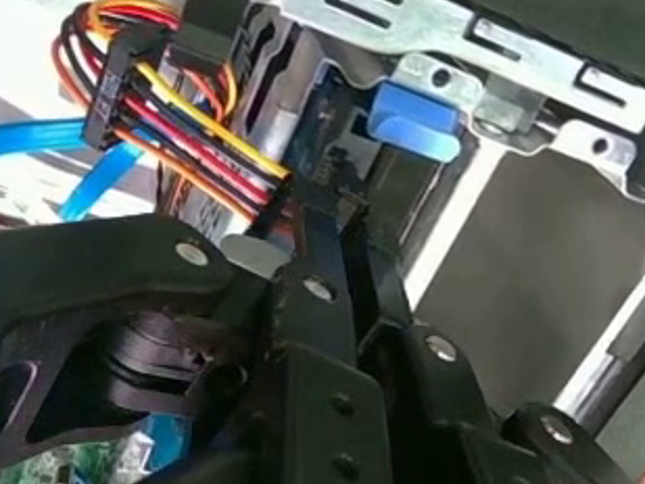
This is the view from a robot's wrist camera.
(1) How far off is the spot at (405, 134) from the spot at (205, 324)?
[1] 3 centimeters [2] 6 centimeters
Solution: [2] 6 centimeters
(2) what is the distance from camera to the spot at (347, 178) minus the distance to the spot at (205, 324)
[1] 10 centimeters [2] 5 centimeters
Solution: [2] 5 centimeters
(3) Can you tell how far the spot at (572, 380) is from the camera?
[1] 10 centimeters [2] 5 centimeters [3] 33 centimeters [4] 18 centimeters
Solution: [4] 18 centimeters
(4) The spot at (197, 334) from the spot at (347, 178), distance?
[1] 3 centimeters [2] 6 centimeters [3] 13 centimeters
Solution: [2] 6 centimeters
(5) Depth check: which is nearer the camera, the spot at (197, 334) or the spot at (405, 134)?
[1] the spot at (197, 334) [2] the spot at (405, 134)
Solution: [1] the spot at (197, 334)
